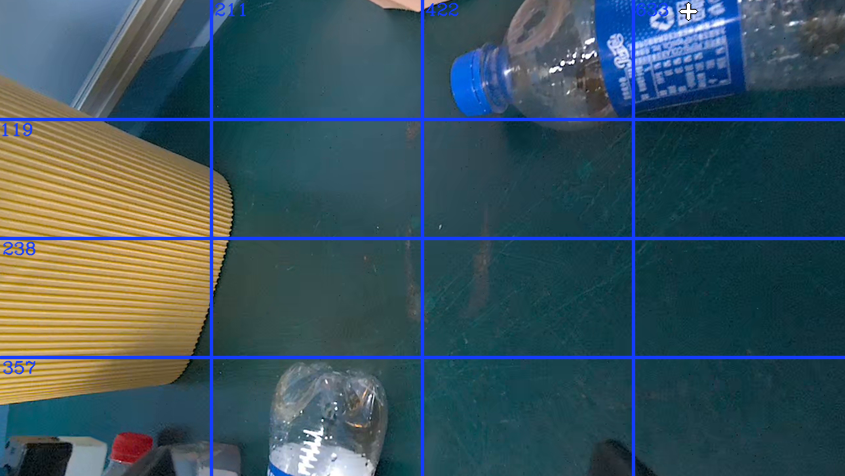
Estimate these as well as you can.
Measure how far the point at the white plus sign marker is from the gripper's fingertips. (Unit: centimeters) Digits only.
16.5
